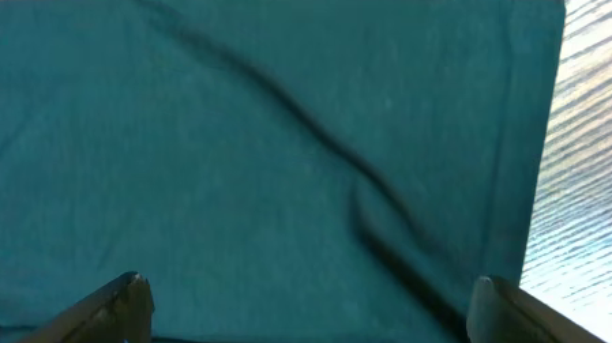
Compared with the jaws, the fabric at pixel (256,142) is off to the left.
For the fingertips to be even with the fabric, the arm must advance 6 inches.
